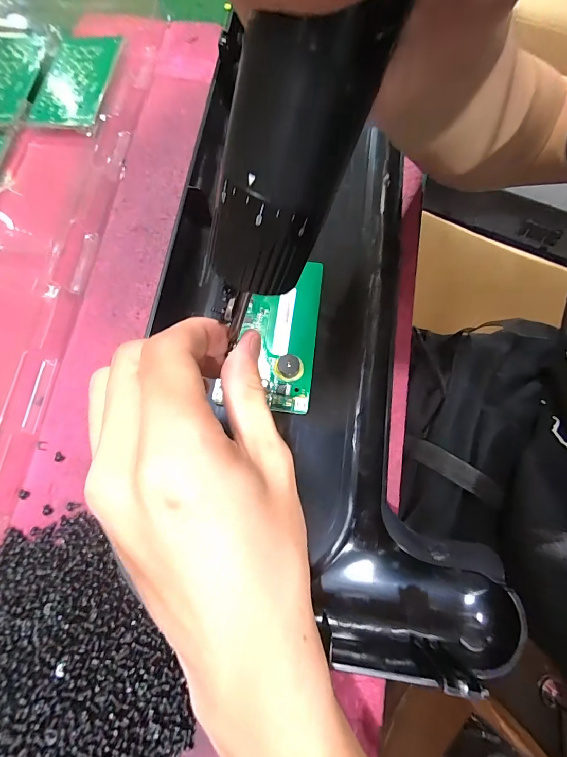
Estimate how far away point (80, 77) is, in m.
0.307
